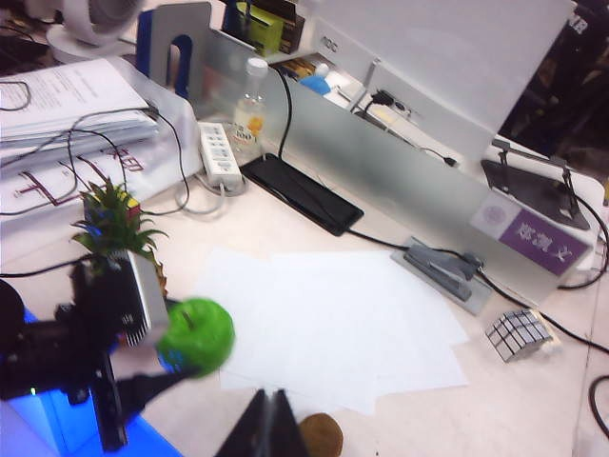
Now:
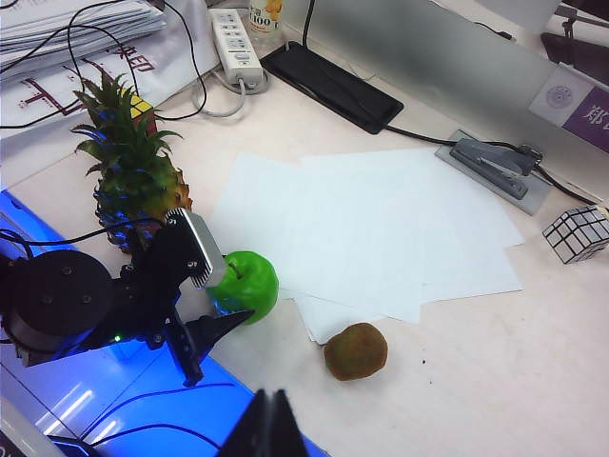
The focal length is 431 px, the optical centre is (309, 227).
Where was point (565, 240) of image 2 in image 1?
[505, 340]
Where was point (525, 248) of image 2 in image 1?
[470, 347]
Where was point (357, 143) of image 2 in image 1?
[322, 243]
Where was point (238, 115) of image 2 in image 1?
[216, 214]
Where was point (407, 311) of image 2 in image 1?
[363, 404]
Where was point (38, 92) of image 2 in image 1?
[33, 184]
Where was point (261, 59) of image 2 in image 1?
[240, 166]
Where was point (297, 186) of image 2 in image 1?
[265, 279]
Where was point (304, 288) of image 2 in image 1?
[266, 377]
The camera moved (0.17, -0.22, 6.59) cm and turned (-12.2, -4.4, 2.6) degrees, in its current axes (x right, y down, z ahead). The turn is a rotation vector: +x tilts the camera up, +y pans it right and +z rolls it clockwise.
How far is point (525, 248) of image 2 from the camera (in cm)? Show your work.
In image 1: (470, 347)
Lens distortion: small
Without the rotation = (470, 347) rotated by (12.2, 4.4, -2.6) degrees = (506, 246)
Disparity in x = 506 - 525 = -19 px
Pixels from centre = 506 - 309 = 197 px
Depth = (focal length · move right - pixels from centre · move ahead) / disparity = (431 · 0.17 - 197 · 6.59) / (-19) = (73.27 - 1298.23) / (-19) = -1224.96 / (-19) = 64.5 cm
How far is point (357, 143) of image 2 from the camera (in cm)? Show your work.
In image 1: (322, 243)
Lens distortion: small
Without the rotation = (322, 243) rotated by (12.2, 4.4, -2.6) degrees = (354, 149)
Disparity in y = 149 - 143 = 6 px, too small to triangulate
Depth by eye ≈ 72.3 cm
